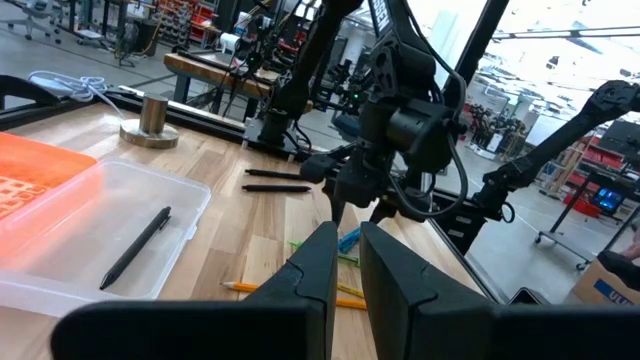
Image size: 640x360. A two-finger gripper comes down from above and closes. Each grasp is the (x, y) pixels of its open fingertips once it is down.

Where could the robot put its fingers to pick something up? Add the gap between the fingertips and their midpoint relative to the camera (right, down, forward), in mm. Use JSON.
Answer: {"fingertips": [[125, 239], [155, 247]], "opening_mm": 31, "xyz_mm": [-190, 64, 337]}

